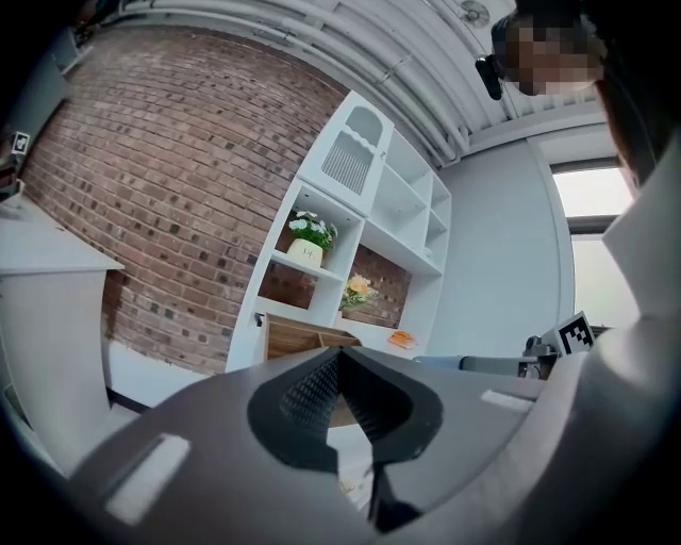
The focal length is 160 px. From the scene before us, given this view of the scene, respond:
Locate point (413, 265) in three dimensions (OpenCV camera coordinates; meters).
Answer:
(0.459, -0.021, 0.959)

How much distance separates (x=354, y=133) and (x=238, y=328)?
838 millimetres

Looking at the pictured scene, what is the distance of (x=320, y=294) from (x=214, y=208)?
616mm

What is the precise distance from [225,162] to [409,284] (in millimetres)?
1462

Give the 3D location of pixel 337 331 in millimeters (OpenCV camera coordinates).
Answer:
(-6, 148, 362)

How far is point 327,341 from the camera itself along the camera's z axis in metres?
0.30

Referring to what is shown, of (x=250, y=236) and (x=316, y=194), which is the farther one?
(x=250, y=236)

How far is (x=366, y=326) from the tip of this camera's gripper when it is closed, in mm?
866

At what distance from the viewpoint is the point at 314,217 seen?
20.60 inches

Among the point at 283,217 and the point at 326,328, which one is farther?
the point at 283,217

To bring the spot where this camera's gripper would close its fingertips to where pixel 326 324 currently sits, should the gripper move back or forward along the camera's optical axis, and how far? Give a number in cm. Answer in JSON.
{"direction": "forward", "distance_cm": 44.1}

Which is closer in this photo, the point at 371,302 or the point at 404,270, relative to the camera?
the point at 371,302

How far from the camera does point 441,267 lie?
3.137 ft

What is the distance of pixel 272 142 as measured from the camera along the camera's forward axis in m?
0.69

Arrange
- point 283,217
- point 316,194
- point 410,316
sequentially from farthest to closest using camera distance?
point 410,316
point 316,194
point 283,217

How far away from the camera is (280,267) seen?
74.2 cm

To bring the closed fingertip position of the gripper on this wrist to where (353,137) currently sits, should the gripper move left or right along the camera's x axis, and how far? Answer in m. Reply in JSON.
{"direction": "right", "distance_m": 0.048}

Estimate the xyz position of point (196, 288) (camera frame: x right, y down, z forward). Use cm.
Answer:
(-62.2, 8.7, 55.4)

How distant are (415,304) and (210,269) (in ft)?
3.94

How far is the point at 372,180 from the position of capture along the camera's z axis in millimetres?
610

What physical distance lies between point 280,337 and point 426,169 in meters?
1.24

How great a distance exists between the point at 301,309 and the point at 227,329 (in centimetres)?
36.4

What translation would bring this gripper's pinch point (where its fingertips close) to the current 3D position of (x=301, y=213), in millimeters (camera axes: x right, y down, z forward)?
(-140, -243, 414)

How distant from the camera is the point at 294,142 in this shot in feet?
2.46

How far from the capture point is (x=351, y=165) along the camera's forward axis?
565mm

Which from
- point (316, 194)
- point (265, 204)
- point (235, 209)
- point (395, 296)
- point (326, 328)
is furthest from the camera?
point (395, 296)

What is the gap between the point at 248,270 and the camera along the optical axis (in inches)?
26.52
